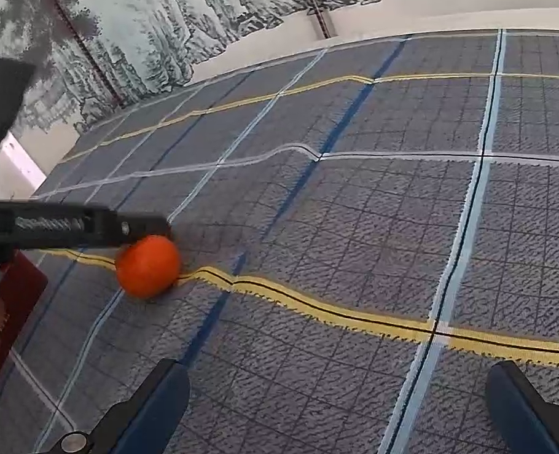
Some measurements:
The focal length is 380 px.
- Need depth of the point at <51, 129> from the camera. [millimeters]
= 903
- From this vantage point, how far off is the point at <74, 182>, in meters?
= 0.51
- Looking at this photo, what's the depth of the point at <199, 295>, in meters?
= 0.19
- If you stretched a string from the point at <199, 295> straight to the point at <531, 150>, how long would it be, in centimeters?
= 19
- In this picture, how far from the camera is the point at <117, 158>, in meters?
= 0.47
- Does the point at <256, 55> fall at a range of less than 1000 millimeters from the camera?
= Yes.
